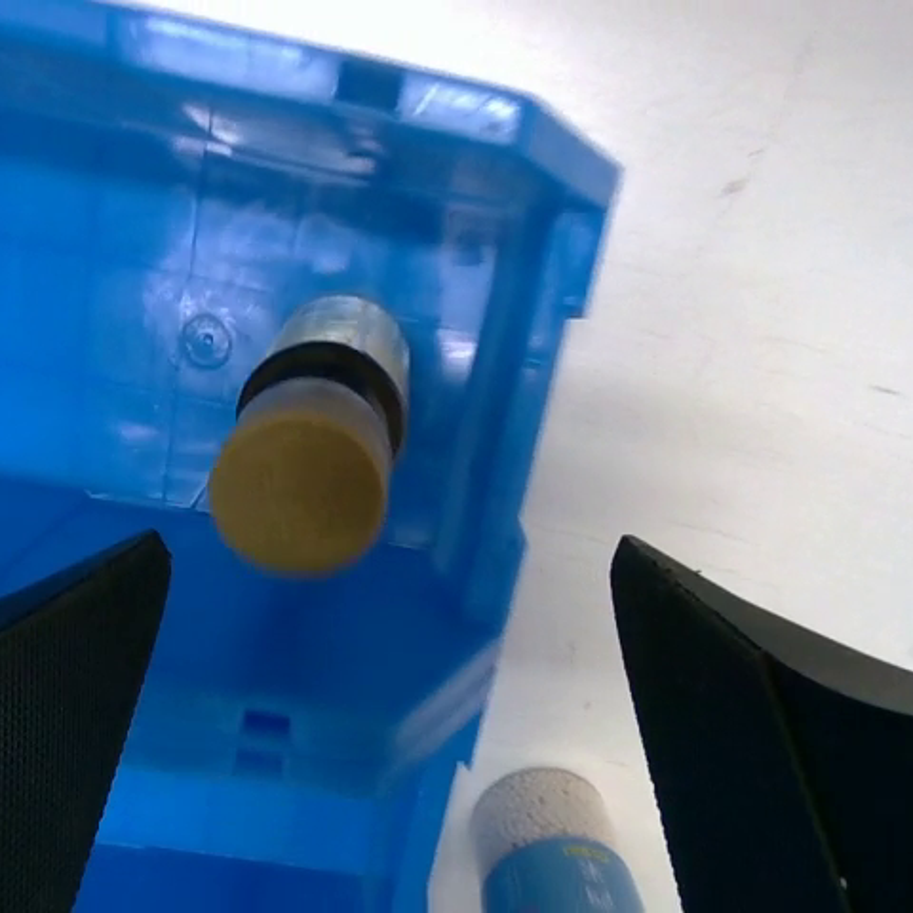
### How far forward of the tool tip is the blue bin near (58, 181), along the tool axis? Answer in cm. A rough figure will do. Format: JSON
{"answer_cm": 14}

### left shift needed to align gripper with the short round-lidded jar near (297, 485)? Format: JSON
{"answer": true}

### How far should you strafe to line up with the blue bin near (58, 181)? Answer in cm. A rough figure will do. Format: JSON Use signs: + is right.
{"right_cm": -11}

